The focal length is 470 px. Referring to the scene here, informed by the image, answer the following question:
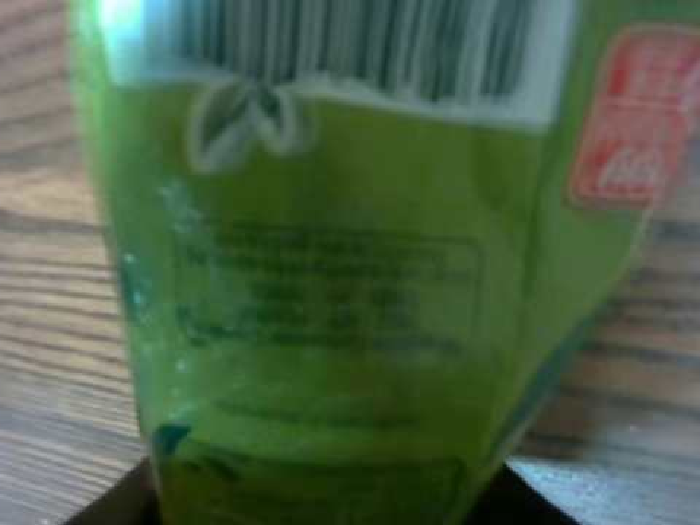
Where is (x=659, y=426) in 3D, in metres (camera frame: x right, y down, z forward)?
(0.055, 0.029, 0.087)

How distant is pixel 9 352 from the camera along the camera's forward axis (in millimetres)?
133

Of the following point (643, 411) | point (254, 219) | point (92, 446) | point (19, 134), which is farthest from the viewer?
point (92, 446)

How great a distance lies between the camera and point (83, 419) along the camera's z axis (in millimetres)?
132

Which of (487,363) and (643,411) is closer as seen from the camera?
(487,363)

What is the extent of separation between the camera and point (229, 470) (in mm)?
59

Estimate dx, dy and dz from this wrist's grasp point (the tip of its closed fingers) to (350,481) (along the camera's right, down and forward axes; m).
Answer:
(0.006, -0.007, -0.036)

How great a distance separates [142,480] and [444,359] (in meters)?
0.044

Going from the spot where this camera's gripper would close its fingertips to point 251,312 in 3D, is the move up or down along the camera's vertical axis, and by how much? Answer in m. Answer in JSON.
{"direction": "up", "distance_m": 0.028}

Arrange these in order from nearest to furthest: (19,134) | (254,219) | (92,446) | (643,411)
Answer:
(254,219)
(643,411)
(19,134)
(92,446)

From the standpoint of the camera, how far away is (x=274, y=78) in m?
0.061

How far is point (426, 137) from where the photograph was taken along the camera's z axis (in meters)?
0.061

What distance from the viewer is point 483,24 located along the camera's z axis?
0.062m

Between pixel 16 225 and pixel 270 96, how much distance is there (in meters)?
0.096

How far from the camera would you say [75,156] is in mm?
106

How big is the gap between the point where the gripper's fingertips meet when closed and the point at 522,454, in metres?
0.040

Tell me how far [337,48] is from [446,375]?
4.4 centimetres

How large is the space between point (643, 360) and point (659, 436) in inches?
0.61

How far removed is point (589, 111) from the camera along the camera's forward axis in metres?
0.067

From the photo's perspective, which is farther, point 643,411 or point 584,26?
point 643,411

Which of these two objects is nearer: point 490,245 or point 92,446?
point 490,245

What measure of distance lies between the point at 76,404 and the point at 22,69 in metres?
0.090

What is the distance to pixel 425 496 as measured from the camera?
6.3cm

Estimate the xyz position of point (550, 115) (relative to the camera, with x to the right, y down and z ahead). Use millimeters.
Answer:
(27, -20, 66)

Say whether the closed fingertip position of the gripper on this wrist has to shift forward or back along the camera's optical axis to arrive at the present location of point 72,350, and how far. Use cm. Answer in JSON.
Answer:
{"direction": "forward", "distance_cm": 3.0}

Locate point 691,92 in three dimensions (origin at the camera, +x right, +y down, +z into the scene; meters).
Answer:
(0.049, -0.024, 0.070)

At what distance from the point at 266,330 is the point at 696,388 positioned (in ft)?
0.247
